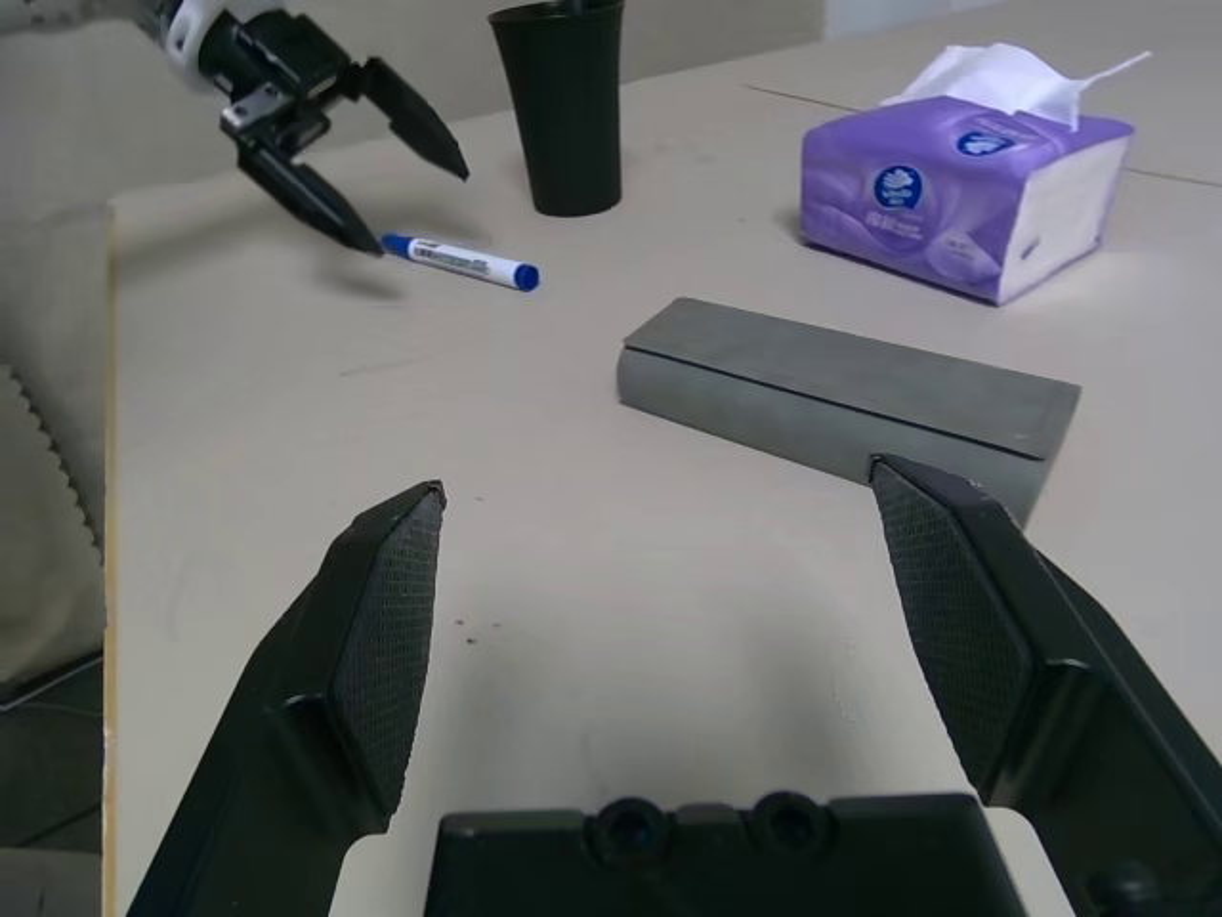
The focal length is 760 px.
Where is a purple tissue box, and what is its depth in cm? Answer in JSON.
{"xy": [969, 199], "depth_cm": 32.9}
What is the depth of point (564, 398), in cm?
31.7
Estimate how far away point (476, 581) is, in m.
0.234
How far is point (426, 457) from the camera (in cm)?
29.2
